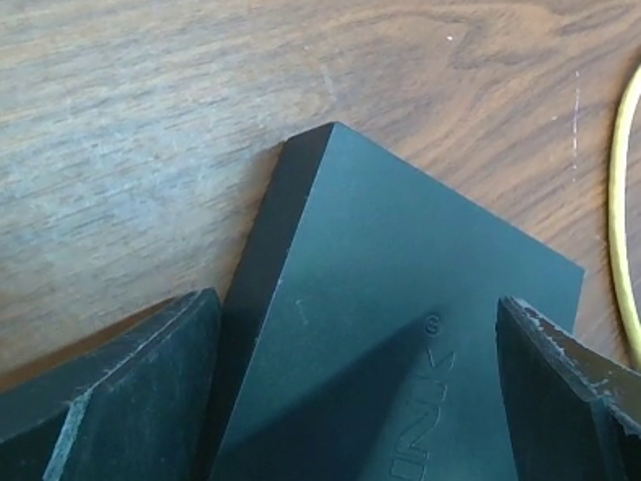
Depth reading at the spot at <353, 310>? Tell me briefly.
The distance between the lens and the spot at <353, 310> is 0.147 metres.
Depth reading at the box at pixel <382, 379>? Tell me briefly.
The distance between the lens and the box at pixel <382, 379> is 0.150 metres.
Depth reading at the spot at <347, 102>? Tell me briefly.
The distance between the lens and the spot at <347, 102> is 0.180 metres.
